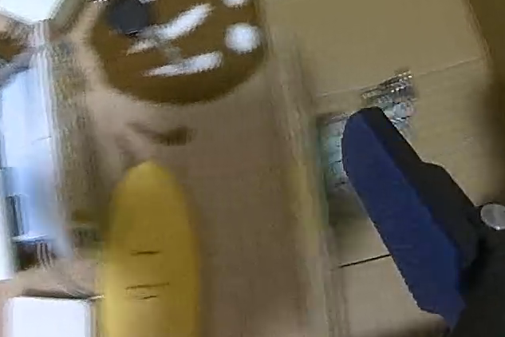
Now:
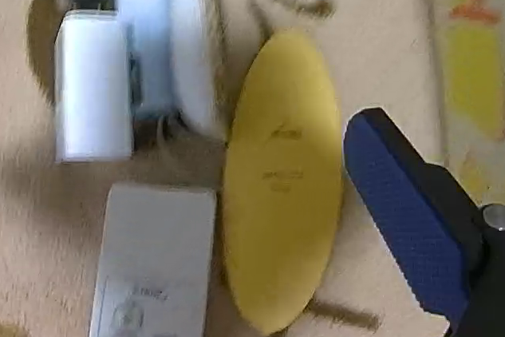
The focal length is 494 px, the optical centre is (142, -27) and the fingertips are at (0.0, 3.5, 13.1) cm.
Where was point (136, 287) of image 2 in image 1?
out of view
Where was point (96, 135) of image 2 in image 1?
out of view
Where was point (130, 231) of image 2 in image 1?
[25, 333]
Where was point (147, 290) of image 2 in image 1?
out of view
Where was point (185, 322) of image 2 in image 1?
out of view
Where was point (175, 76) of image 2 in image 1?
[43, 212]
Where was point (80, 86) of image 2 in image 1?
out of view
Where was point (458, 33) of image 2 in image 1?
[291, 158]
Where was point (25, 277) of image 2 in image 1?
out of view
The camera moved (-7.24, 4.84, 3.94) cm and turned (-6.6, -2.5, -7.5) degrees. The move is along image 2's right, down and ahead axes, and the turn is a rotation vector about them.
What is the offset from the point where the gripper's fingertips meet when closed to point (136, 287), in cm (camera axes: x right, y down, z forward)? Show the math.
In image 1: out of view, so can't triangulate
Depth by eye ≈ 18.4 cm
Right of the camera ≈ -0.3 cm
Down from the camera ≈ 13.7 cm
From the fingertips = (right, down, depth) − fingertips = (-0.3, 13.7, 18.4) − (0.0, 3.5, 13.1) = (-0.3, 10.2, 5.3) cm
Is that point where the fingertips would close? no
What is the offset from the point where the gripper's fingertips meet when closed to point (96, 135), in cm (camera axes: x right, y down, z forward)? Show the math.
In image 1: out of view, so can't triangulate
Depth by eye ≈ 19.8 cm
Right of the camera ≈ -1.9 cm
Down from the camera ≈ 6.8 cm
From the fingertips = (right, down, depth) − fingertips = (-1.9, 6.8, 19.8) − (0.0, 3.5, 13.1) = (-1.9, 3.3, 6.7) cm
Is that point where the fingertips would close? no
